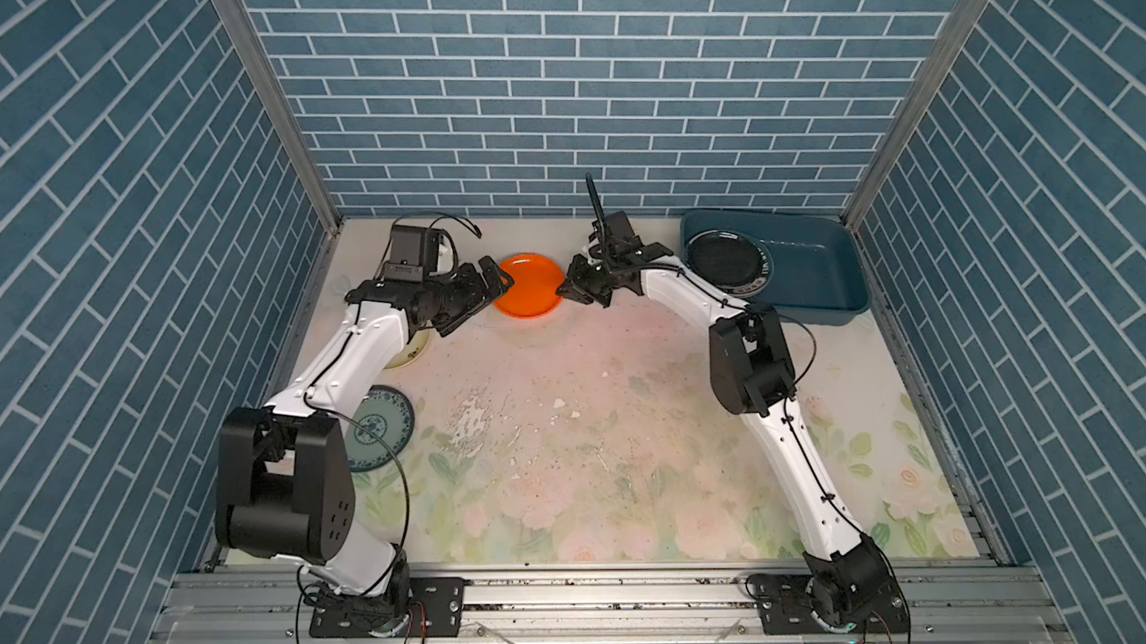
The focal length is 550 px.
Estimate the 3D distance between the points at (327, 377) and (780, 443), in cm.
53.3
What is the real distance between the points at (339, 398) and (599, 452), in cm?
51.4
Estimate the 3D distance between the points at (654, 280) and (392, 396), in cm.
50.2
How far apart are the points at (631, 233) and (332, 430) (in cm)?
59.5
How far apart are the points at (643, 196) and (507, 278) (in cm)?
50.2
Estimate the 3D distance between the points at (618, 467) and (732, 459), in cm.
18.8
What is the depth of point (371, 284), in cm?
65.4
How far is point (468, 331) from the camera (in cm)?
105.6
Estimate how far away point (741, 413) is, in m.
0.70
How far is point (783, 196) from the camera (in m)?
1.25
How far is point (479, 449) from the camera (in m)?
0.90
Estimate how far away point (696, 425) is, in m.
0.93
